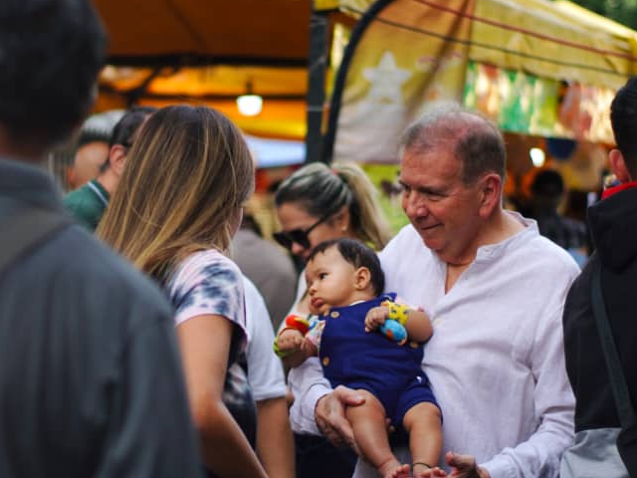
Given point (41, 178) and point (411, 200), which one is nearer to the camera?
point (41, 178)

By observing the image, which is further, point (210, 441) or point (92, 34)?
point (210, 441)

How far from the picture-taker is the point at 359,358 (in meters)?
4.03

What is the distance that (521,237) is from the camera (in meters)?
3.96

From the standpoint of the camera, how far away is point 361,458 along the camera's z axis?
3.95m

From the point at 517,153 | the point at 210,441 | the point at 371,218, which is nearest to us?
the point at 210,441

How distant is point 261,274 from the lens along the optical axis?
6266 mm

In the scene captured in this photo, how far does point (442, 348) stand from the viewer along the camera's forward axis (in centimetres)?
391

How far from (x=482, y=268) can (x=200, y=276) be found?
1218 mm

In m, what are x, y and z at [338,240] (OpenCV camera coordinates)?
(0.07, 0.01, 4.54)

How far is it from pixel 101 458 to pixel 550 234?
8.37m

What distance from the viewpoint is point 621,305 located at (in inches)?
132

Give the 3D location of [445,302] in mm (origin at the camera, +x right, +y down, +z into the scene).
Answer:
(381, 190, 3954)

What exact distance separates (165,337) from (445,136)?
225 cm

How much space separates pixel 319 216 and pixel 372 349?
1.93 meters

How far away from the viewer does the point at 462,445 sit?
3824 mm

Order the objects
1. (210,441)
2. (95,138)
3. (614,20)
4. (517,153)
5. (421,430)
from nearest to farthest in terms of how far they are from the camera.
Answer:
(210,441) < (421,430) < (95,138) < (517,153) < (614,20)

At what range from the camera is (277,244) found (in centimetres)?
738

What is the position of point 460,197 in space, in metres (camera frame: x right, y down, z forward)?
(0.42, -0.12, 3.89)

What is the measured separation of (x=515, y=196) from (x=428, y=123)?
28.1 feet

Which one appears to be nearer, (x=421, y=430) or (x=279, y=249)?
(x=421, y=430)

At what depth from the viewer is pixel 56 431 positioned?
174 cm

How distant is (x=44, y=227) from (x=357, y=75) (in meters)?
5.21
